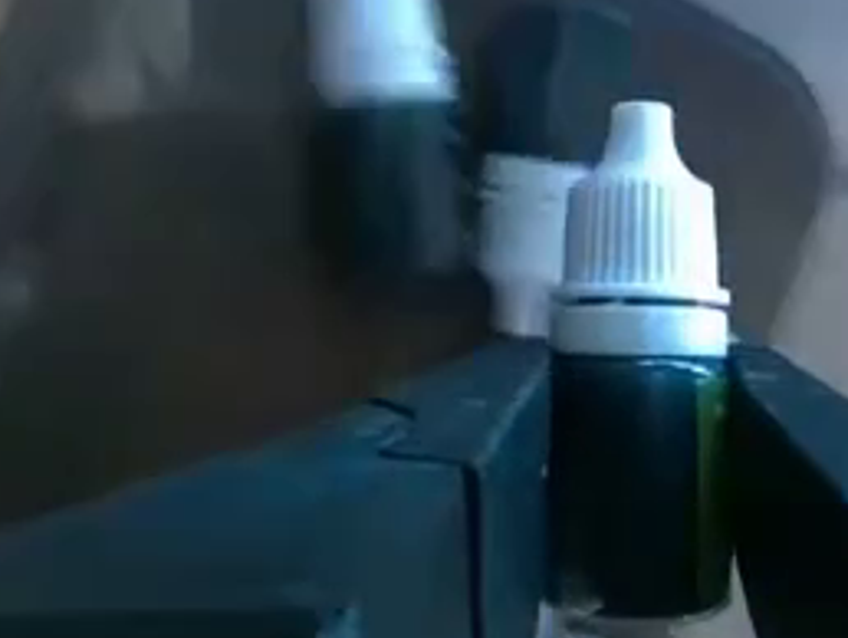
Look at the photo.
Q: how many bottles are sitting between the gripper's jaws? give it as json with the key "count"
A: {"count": 1}
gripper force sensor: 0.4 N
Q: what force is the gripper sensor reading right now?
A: 0.4 N
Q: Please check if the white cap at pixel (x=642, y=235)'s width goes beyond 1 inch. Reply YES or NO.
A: NO.
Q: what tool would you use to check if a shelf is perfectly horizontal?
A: a spirit level
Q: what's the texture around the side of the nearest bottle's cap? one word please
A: ridged
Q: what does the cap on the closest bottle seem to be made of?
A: it looks like it's made of plastic.
